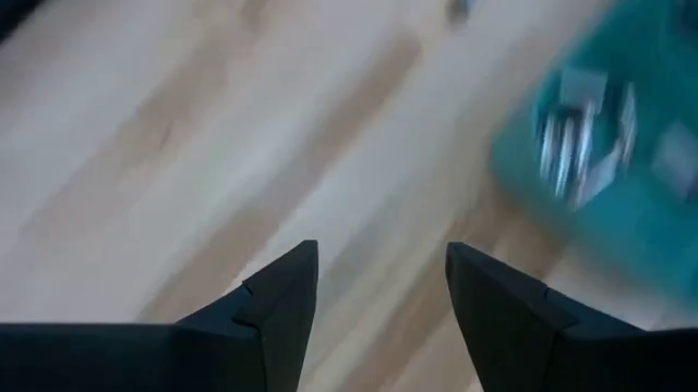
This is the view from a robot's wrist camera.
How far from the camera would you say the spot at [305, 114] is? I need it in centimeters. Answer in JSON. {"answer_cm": 25}
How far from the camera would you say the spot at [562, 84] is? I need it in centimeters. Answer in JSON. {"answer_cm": 26}
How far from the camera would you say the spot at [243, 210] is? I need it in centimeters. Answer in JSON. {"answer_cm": 25}
